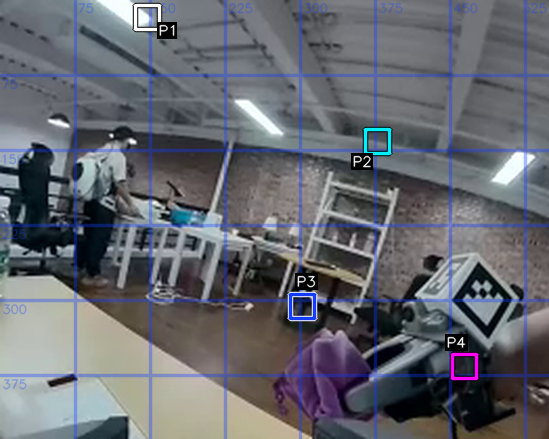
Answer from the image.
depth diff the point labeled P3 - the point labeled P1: 164 centimeters.
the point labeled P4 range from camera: 26 centimeters.
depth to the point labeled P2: 512 centimeters.
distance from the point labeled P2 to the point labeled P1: 386 centimeters.
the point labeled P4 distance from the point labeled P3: 383 centimeters.
